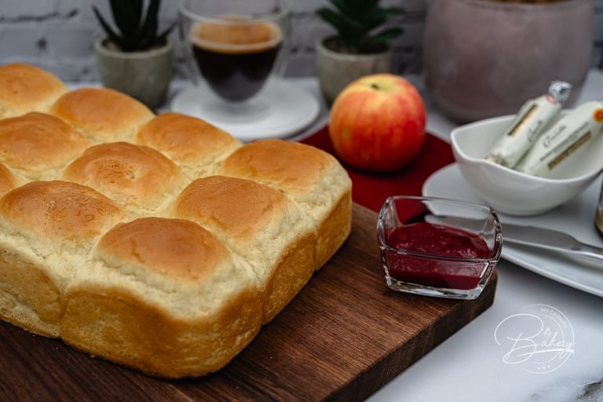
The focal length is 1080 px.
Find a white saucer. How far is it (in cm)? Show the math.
Pixel: (262, 125)
Endpoints: (171, 106), (319, 112)
Size in pixels = sqrt((319 - 171)**2 + (112 - 106)**2) = 148 px
Real size ~ 12.0 cm
Distance from the camera = focal length * real size / size in pixels = 1080 * 12.0 / 148 = 87.6 cm
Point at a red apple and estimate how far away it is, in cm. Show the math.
Pixel: (378, 122)
Endpoints: (350, 164), (407, 81)
Size in pixels = sqrt((407 - 350)**2 + (164 - 81)**2) = 101 px
Real size ~ 7.2 cm
Distance from the camera = focal length * real size / size in pixels = 1080 * 7.2 / 101 = 77.0 cm
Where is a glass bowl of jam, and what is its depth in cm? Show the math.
Pixel: (438, 246)
Endpoints: (377, 233), (499, 257)
Size in pixels = sqrt((499 - 377)**2 + (257 - 233)**2) = 124 px
Real size ~ 7.4 cm
Distance from the camera = focal length * real size / size in pixels = 1080 * 7.4 / 124 = 64.5 cm
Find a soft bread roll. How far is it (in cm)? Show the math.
Pixel: (162, 299)
Endpoints: (67, 294), (260, 305)
Size in pixels = sqrt((260 - 67)**2 + (305 - 294)**2) = 193 px
Real size ~ 10.3 cm
Distance from the camera = focal length * real size / size in pixels = 1080 * 10.3 / 193 = 57.6 cm
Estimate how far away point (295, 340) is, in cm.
59.9
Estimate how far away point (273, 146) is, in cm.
66.4
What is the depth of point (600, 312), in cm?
65.3
